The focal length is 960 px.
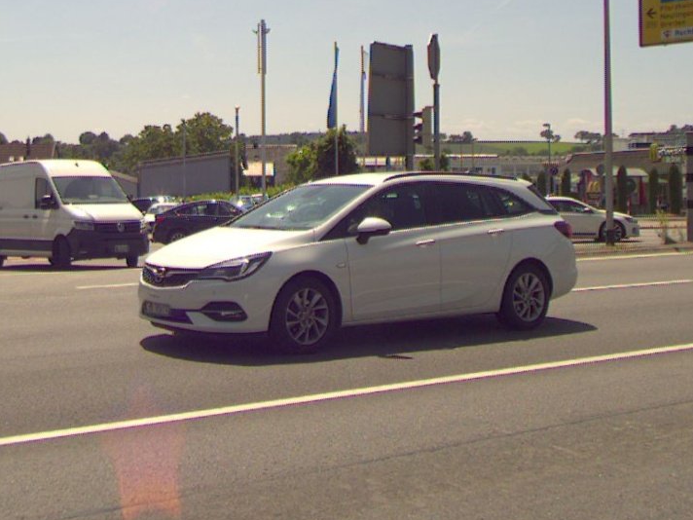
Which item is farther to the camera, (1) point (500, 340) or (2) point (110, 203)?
(2) point (110, 203)

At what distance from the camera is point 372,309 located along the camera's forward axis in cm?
857

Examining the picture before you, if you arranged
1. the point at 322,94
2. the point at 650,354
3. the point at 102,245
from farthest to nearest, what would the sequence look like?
the point at 322,94
the point at 102,245
the point at 650,354

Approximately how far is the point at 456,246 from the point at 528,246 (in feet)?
3.16

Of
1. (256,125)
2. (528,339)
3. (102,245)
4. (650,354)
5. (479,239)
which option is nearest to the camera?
(650,354)

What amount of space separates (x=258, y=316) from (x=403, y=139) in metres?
18.0

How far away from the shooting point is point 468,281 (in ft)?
30.5

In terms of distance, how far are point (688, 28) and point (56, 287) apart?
62.7 feet

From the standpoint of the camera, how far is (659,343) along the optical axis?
8477mm

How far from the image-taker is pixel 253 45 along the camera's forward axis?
58211 millimetres

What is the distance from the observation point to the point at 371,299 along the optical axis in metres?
8.54

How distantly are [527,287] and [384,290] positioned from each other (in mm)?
1792

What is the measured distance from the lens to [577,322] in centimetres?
970

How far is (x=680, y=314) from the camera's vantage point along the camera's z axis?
10.4 metres

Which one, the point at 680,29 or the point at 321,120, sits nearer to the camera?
the point at 680,29

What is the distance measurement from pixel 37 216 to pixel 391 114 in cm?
972

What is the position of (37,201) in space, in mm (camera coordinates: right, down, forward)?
(-7102, -1254, 21303)

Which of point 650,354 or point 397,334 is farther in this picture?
point 397,334

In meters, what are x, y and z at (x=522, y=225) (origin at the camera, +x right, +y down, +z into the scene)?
(1.65, -0.34, 9.79)

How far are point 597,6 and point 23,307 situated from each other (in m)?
18.2

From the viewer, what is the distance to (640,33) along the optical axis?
26.2m

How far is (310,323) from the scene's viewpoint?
8.23m

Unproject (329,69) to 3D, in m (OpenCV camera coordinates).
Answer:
(-0.81, -8.21, 43.25)
